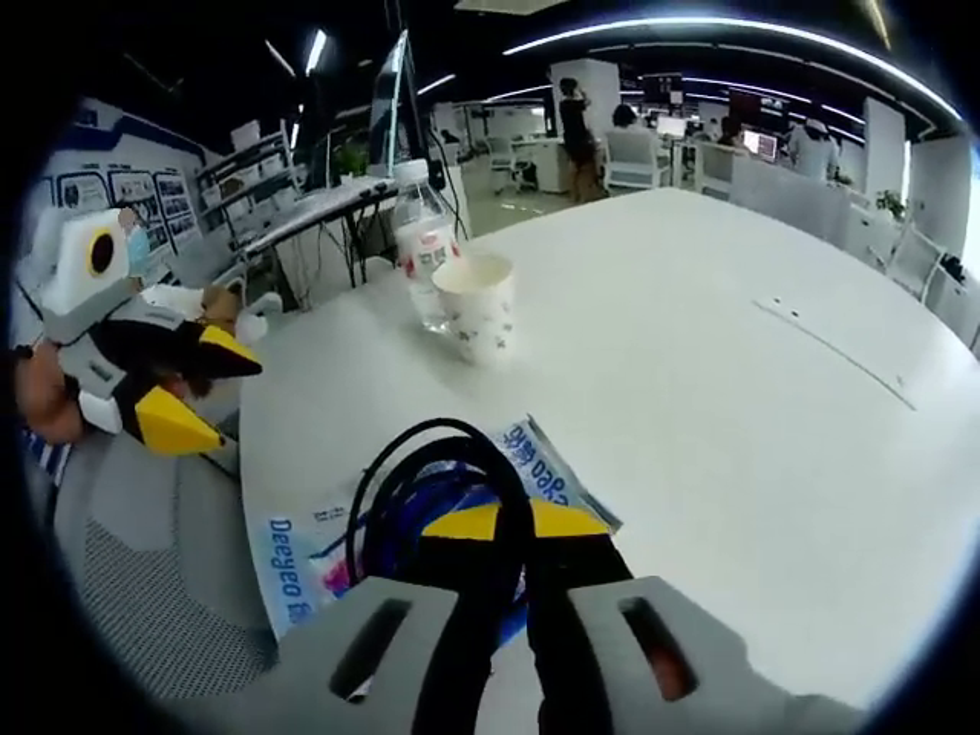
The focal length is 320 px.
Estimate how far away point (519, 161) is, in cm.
389.9
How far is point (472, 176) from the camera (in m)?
4.20
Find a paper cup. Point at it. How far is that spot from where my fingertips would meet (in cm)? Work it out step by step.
Where the fingertips would meet: pixel (531, 489), depth: about 12.8 cm
Paper cup: pixel (467, 276), depth: about 28.3 cm
Forward = object depth - fingertip depth = 28.3 - 12.8 = 15.5 cm
Right of the fingertips: about -4.4 cm
Down from the fingertips: about -12.8 cm
Total distance = sqrt(forward^2 + right^2 + down^2) = sqrt(15.5^2 + (-4.4)^2 + (-12.8)^2) = 20.6 cm
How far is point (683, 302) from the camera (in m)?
0.33
